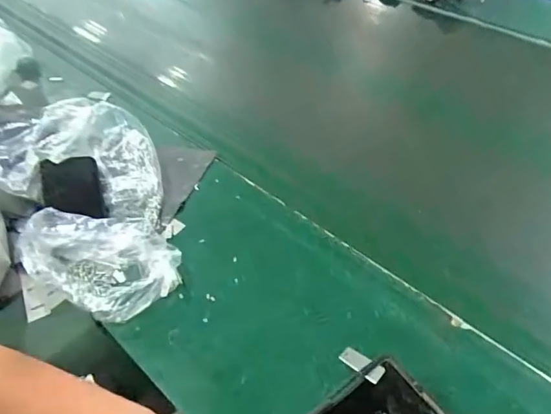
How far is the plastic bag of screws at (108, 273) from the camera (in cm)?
53.5
